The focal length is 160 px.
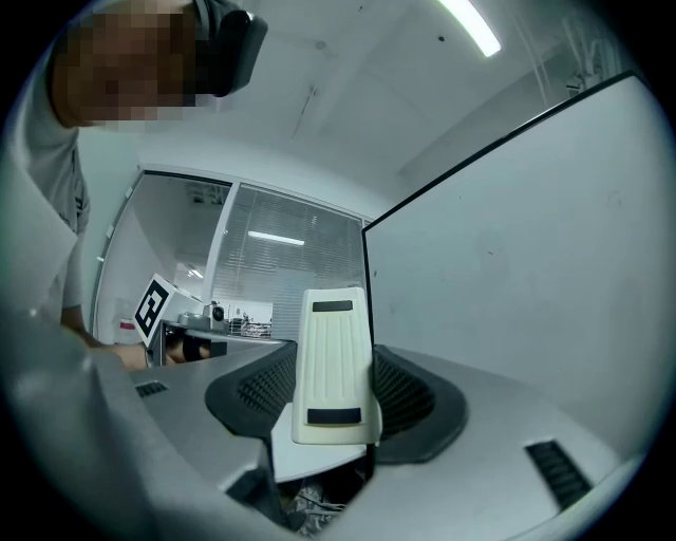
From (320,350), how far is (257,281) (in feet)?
3.612

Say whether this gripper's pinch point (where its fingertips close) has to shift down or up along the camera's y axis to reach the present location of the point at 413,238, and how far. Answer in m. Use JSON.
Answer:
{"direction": "up", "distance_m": 0.150}

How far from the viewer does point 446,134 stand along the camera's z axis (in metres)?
1.788

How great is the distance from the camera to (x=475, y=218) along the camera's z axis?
32.0 cm

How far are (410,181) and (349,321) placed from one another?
3098 mm

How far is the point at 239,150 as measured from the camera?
1220 millimetres

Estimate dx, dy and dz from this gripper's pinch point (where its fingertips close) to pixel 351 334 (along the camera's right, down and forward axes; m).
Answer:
(0.016, -0.005, 0.005)

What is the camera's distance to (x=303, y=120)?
1.561 metres

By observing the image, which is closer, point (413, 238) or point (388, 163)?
point (413, 238)

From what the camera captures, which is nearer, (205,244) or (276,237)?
(276,237)

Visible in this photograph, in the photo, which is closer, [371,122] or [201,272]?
[371,122]

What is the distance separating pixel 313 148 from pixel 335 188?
0.660m

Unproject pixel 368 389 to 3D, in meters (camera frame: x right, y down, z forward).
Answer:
(0.020, 0.082, 0.092)

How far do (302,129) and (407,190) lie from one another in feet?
6.404

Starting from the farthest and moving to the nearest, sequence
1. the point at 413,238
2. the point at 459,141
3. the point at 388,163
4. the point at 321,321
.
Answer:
the point at 388,163
the point at 459,141
the point at 413,238
the point at 321,321

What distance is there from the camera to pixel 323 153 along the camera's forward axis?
5.783 feet

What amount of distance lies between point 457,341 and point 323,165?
6.675 ft

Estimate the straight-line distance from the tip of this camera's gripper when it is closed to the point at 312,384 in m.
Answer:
0.032

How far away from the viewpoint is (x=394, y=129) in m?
1.784

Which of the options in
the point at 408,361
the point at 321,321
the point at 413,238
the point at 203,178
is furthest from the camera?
the point at 203,178

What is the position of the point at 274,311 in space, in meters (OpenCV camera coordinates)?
(-0.455, 0.302, 1.057)

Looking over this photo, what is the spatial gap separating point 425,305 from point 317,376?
412mm

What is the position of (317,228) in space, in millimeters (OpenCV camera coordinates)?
(-196, -363, 1427)

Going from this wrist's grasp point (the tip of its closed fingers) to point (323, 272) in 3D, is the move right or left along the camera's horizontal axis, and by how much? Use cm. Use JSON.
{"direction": "left", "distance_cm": 12.1}

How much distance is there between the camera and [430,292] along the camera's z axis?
16.14 inches

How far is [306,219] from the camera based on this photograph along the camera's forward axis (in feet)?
4.592

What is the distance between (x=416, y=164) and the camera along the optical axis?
2334mm
